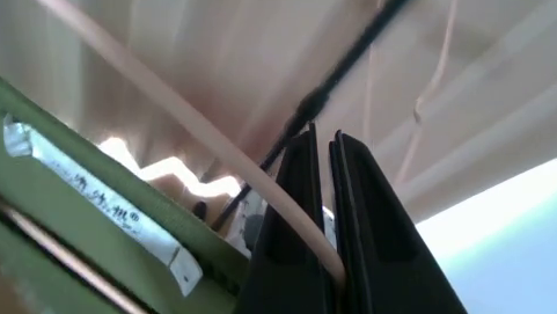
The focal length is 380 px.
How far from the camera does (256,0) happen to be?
0.710 m

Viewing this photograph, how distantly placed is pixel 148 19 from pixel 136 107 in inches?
11.31

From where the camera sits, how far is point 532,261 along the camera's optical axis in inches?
37.07

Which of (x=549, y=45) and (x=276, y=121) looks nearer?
(x=549, y=45)

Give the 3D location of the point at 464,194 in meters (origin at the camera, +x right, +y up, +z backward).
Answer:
(0.610, -0.121, -1.196)

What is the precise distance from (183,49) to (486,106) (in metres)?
0.744

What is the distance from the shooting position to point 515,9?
27.81 inches

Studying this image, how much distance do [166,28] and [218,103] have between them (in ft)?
0.776

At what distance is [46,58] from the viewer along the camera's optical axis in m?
0.849

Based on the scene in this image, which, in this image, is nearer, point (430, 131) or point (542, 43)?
point (542, 43)

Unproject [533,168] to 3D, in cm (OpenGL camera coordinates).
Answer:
(70.5, -3.2, -100.0)

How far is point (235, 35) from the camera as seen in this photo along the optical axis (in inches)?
30.73

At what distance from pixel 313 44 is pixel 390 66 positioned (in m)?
0.189

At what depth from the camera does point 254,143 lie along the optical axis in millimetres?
1098

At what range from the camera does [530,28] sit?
739mm

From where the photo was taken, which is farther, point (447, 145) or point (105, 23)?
point (447, 145)

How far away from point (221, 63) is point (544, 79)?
0.727m

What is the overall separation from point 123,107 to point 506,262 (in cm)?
110.8

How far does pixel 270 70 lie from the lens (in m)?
0.860

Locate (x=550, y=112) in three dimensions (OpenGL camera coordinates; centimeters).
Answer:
(66.8, 10.8, -88.5)

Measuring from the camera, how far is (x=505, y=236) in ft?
3.341
